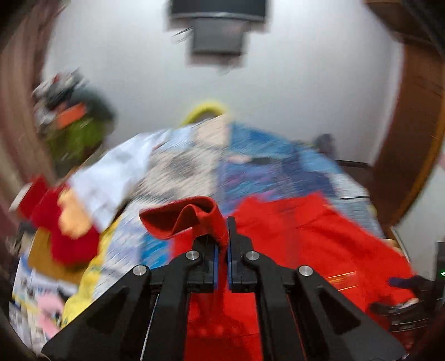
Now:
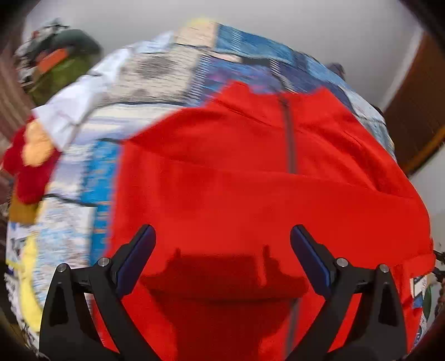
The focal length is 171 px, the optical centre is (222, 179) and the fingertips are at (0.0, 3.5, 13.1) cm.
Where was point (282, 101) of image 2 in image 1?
[283, 208]
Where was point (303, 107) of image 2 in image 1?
[298, 212]
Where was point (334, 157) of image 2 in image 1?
[321, 244]
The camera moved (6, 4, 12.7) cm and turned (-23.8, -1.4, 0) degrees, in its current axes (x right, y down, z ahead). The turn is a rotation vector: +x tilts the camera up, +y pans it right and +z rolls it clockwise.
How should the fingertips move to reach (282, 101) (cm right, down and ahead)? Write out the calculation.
In image 1: (283, 208)
Lens distortion: too large to triangulate
Depth by eye ≈ 23.8 cm
Right of the camera ≈ 9.4 cm
Down from the camera ≈ -12.3 cm
From the fingertips = (right, down, depth) - fingertips = (9.4, -12.3, 23.8) - (0.0, 3.5, 13.1) = (9.4, -15.8, 10.7) cm
Between the fingers? no
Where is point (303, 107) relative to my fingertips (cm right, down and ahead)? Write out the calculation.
In image 1: (298, 212)
Lens distortion: too large to triangulate
Depth by eye ≈ 22.9 cm
Right of the camera ≈ 12.6 cm
Down from the camera ≈ -11.2 cm
From the fingertips = (right, down, depth) - fingertips = (12.6, -11.2, 22.9) - (0.0, 3.5, 13.1) = (12.6, -14.7, 9.8) cm
Between the fingers? no
